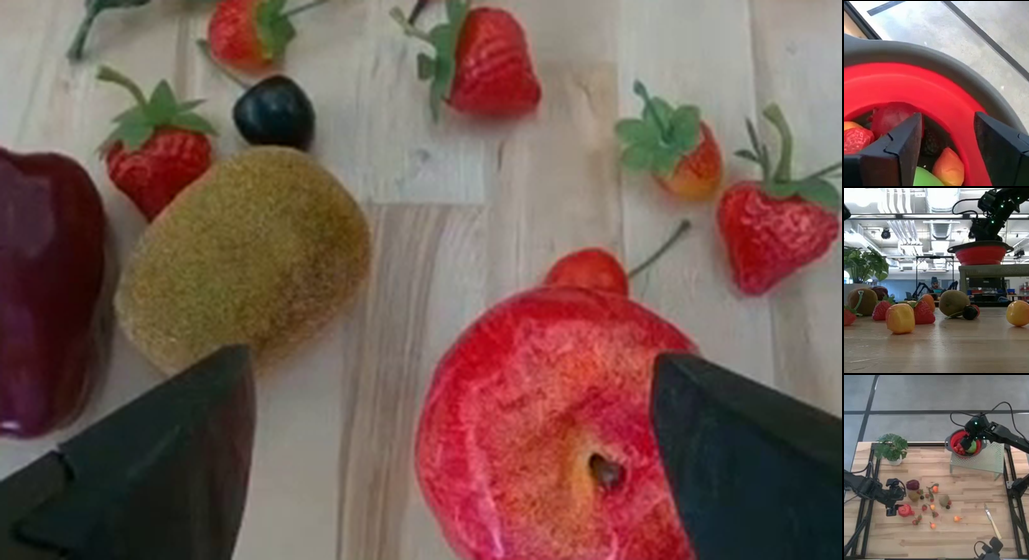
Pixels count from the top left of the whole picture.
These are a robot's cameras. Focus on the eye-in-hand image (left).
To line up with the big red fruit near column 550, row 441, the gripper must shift right.
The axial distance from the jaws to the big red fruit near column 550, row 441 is 61 millimeters.
